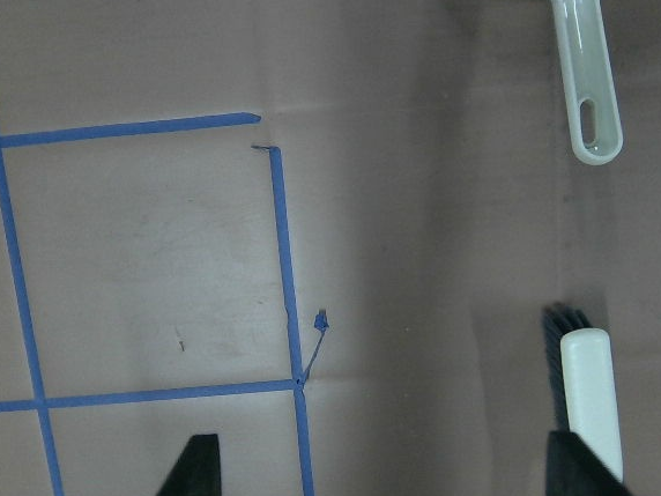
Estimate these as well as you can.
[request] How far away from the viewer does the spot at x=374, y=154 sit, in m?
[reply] 0.459 m.
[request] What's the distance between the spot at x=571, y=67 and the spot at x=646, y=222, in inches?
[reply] 6.8 in.
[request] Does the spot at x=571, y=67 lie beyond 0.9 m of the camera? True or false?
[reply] False.
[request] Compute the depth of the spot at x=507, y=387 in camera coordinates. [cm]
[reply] 48.1 cm.
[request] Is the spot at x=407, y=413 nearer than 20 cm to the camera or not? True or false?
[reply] False.
